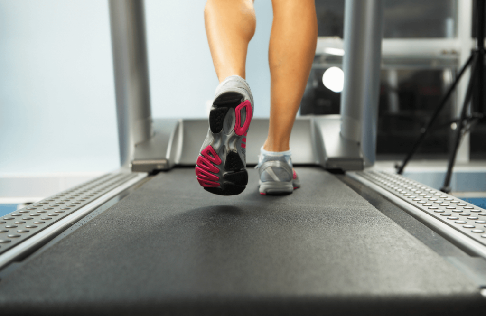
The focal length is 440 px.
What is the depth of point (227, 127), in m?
1.046
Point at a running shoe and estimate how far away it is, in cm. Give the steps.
Position in the image: (227, 140)
Opposite edges: (219, 194), (237, 76)
Size in the image = √((237 - 219)² + (194 - 76)²) = 119 px
Physical size ≈ 28.4 cm
Depth = focal length · physical size / size in the image = 440 · 28.4 / 119 = 105.0 cm
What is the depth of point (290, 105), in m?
1.273
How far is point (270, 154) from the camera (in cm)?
131.4
